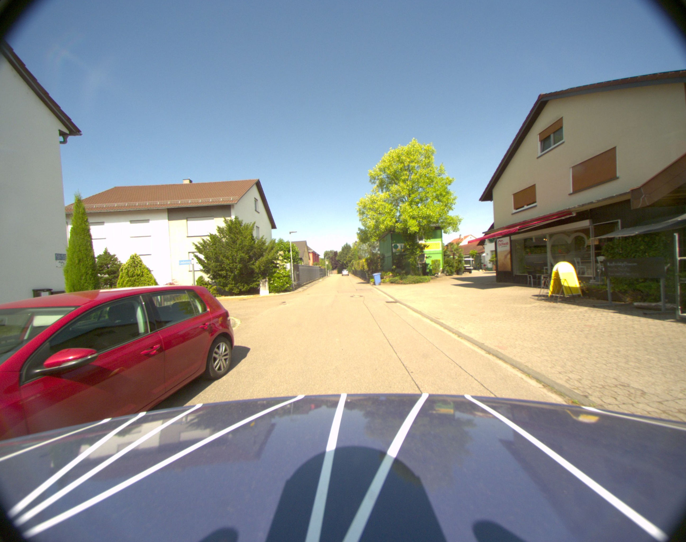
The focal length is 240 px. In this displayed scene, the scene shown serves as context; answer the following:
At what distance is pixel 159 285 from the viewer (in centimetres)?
1915

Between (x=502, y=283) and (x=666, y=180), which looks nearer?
(x=666, y=180)

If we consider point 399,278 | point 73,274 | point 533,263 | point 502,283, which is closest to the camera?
point 73,274

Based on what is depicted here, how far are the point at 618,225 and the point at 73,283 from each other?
16201 mm

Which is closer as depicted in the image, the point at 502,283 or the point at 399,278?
the point at 502,283

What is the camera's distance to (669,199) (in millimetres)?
5449

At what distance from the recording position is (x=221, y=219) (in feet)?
62.6

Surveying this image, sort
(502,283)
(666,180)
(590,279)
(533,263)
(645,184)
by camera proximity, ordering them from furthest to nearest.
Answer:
(502,283), (533,263), (590,279), (645,184), (666,180)

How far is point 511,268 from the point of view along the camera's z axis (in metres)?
15.7

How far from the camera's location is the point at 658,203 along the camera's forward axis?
5625mm

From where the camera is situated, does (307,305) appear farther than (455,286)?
No

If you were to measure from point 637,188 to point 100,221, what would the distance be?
31647 millimetres

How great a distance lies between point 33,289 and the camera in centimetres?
658

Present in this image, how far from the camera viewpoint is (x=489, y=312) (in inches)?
339

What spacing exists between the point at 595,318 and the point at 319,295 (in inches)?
516

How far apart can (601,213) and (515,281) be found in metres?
6.28

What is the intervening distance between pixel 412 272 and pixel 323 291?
8.53 metres

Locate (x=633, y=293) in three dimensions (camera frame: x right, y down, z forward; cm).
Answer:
(912, 62, 760)

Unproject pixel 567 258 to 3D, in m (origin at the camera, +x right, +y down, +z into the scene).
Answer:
(13.40, -0.90, 14.49)

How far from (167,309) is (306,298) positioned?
1222 cm

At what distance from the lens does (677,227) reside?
23.4 feet

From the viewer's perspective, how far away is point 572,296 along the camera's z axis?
28.9 feet

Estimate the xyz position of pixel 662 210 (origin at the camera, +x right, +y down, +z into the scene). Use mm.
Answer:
(8052, -1601, 6105)
